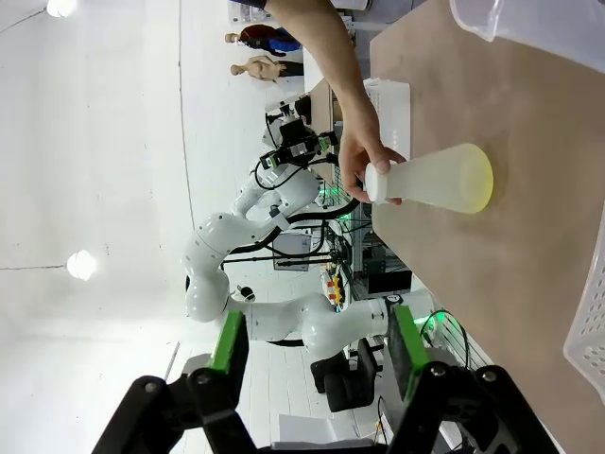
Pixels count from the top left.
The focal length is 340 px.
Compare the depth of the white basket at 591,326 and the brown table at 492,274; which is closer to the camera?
The white basket sits closer.
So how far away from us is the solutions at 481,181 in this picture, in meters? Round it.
It's 0.44 meters away.
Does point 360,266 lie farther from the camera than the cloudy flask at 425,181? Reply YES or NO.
YES
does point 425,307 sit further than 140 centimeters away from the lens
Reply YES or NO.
NO
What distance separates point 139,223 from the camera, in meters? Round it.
Somewhere near 4.55 meters.
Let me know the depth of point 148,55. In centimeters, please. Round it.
The depth is 389 centimeters.
